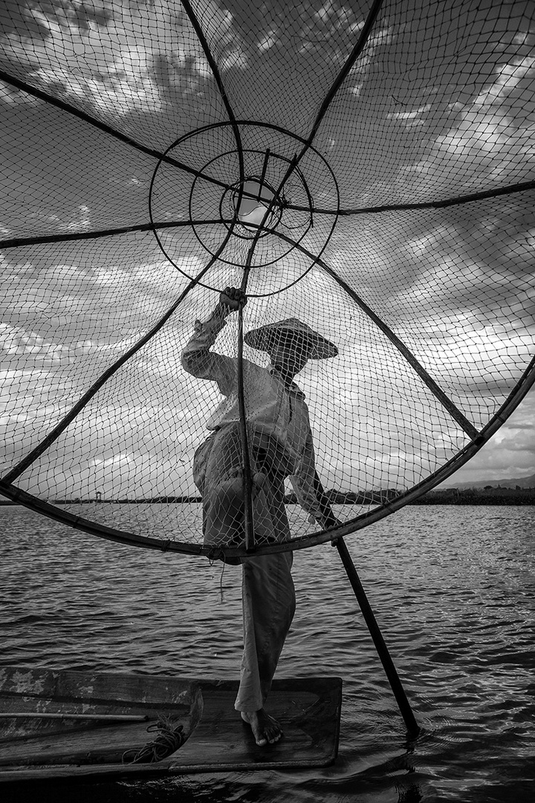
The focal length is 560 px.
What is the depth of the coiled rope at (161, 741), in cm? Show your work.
Endpoints: (123, 763), (169, 718)
Physical size ≈ 32.9 cm
Apparent size = √((169 − 123)² + (763 − 718)²) = 64 px
Depth = focal length × physical size / apparent size = 560 × 32.9 / 64 = 287.9 cm
